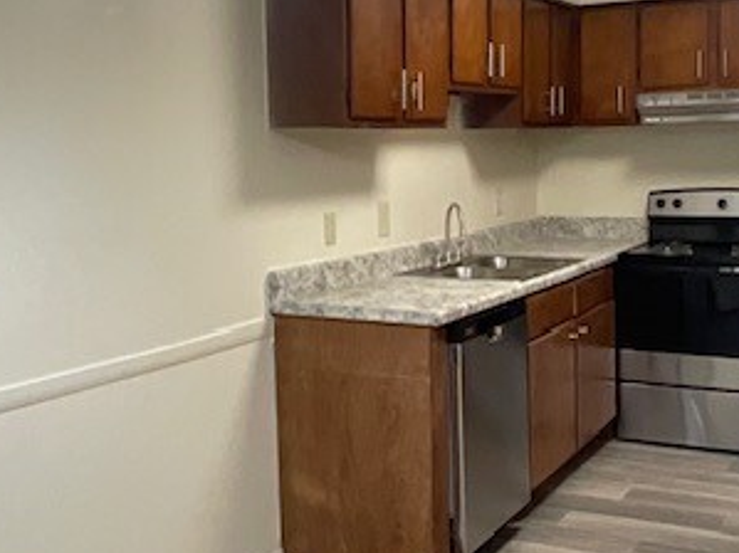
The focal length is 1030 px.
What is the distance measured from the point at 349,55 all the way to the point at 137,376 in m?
1.16

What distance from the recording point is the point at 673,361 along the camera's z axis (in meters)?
4.54

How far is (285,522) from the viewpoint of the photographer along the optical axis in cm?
341

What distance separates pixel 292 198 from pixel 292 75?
1.38ft

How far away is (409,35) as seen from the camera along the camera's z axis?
3465 mm

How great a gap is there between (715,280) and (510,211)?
44.2 inches

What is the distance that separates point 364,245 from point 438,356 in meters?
0.83

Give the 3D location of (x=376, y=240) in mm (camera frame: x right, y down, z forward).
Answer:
(30, -137, 3881)

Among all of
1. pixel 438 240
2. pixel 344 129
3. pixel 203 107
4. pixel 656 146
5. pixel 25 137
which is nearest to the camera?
pixel 25 137

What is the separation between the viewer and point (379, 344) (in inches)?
124

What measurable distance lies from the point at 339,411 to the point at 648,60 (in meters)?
2.57

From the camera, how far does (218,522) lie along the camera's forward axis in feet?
10.4

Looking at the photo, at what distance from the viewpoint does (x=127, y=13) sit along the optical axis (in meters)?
2.73

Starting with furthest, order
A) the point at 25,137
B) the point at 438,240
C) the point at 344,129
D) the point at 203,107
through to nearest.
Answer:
the point at 438,240
the point at 344,129
the point at 203,107
the point at 25,137

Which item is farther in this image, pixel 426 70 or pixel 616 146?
pixel 616 146

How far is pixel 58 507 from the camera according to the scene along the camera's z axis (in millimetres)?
2611

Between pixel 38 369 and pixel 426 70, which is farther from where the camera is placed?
pixel 426 70

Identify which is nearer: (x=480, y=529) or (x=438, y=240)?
(x=480, y=529)

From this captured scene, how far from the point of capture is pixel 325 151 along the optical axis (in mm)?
3563

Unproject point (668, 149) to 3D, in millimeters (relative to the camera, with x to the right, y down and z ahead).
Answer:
(1502, -640, 5098)

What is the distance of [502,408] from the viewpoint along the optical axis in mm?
3454

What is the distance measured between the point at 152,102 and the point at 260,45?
1.77ft

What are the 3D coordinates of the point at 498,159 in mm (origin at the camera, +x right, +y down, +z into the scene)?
(624, -570, 4944)
